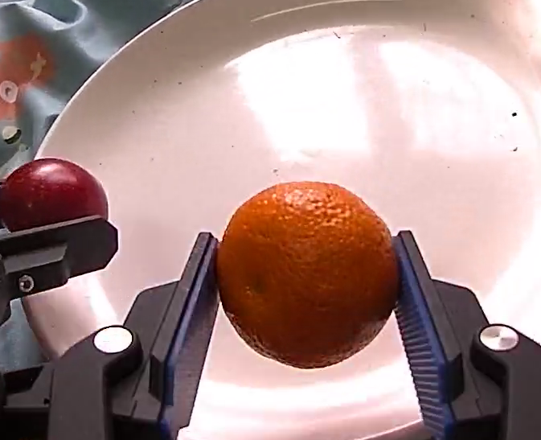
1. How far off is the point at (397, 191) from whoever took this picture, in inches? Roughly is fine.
~7in.
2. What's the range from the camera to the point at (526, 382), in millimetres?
~66mm.
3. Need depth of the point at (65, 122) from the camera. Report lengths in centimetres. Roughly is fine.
~24cm.
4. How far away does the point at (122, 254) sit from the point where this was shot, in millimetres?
~210mm.
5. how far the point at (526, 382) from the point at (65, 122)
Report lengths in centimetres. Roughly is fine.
~24cm.
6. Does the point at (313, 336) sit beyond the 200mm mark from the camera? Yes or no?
No.
